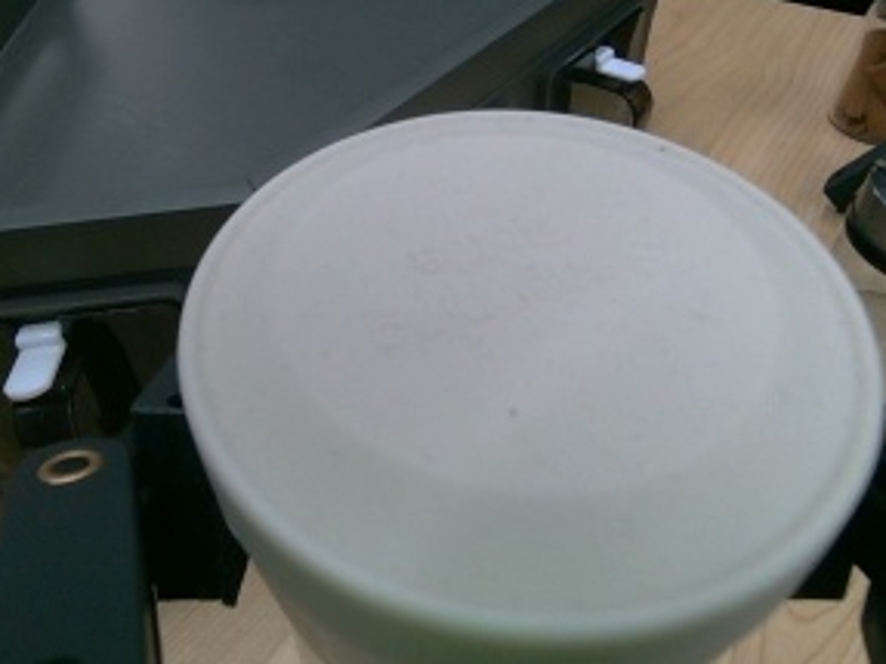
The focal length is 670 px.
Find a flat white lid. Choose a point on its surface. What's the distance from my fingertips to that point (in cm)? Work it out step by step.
Where the fingertips would meet: at (458, 338), depth: about 11.4 cm
Flat white lid: at (526, 372), depth: about 7.0 cm
Forward = object depth - fingertip depth = 7.0 - 11.4 = -4.4 cm
Right of the fingertips: about 0.3 cm
Down from the fingertips: about 0.1 cm
Distance = sqrt(forward^2 + right^2 + down^2) = sqrt((-4.4)^2 + 0.3^2 + 0.1^2) = 4.4 cm
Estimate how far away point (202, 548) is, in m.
0.082
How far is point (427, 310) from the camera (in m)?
0.076
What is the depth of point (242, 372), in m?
0.071
